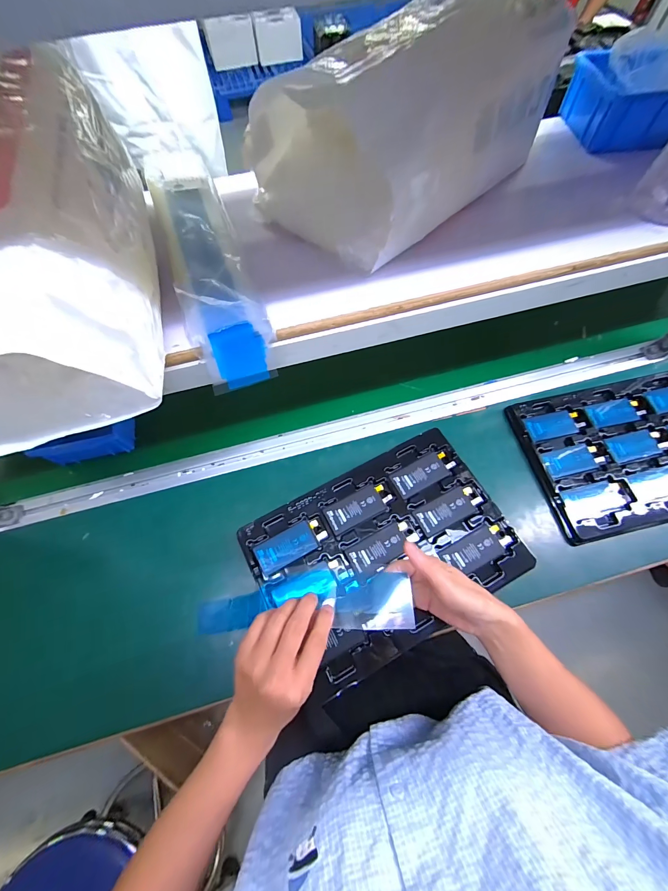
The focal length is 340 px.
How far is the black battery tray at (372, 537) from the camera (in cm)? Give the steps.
Opposite edges: (255, 584), (460, 456)
True size ≈ 32.2 cm
Size in the image = √((460 - 255)² + (584 - 456)²) = 242 px
Depth = focal length × true size / size in the image = 340 × 32.2 / 242 = 45.2 cm
